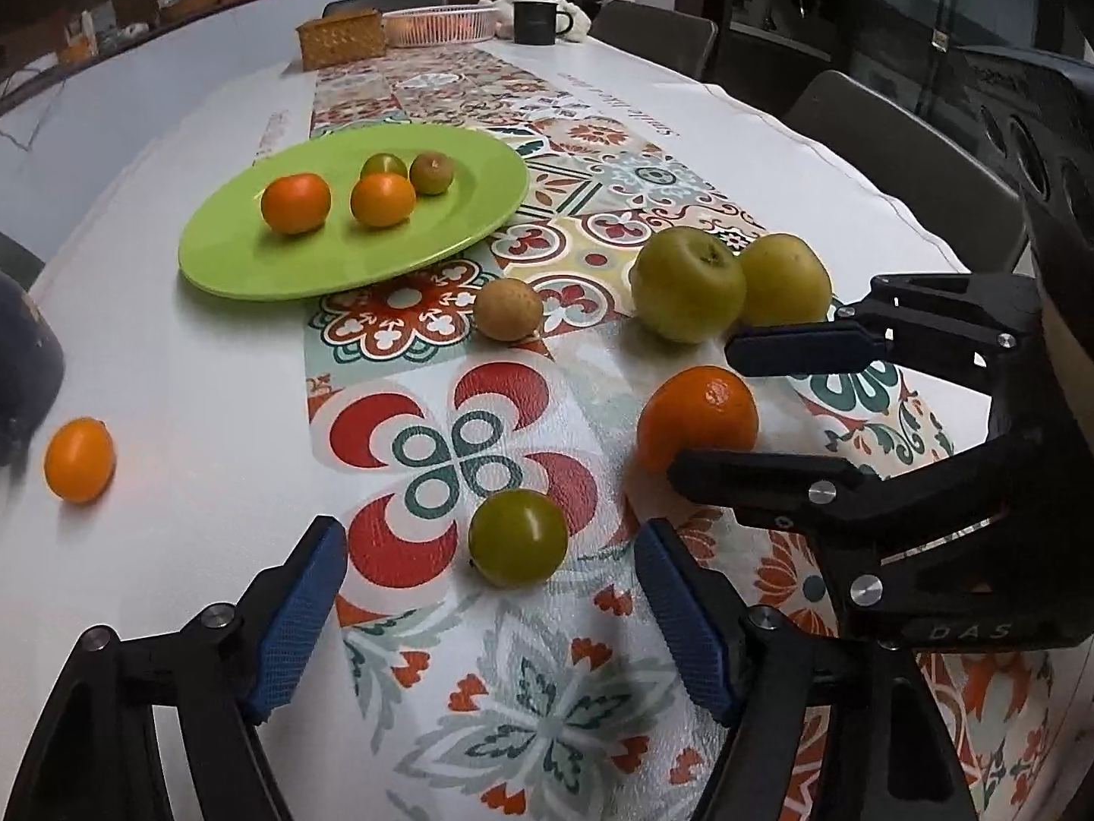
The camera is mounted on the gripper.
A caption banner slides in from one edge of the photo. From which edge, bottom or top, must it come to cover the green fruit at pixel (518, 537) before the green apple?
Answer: bottom
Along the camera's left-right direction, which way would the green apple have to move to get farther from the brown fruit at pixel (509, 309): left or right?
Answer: right
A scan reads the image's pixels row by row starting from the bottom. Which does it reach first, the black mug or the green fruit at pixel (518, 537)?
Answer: the green fruit
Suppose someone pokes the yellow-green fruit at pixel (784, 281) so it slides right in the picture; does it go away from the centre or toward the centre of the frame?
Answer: away from the centre
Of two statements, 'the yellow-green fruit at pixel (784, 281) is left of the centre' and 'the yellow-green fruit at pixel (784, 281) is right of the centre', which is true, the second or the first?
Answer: the second
